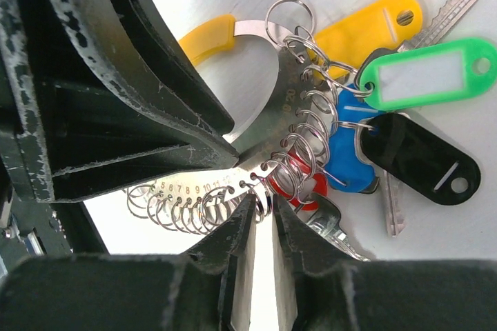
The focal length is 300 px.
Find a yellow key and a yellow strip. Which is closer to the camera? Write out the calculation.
Yellow key: pixel (385, 23), depth: about 11.8 cm
Yellow strip: pixel (208, 41), depth: about 15.6 cm
Comparison: 11.8 < 15.6
Answer: yellow key
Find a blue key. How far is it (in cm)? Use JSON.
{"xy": [355, 172], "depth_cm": 13.0}
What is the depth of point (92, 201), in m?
0.23
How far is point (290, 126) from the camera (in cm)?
14.2
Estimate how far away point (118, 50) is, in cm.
6.9
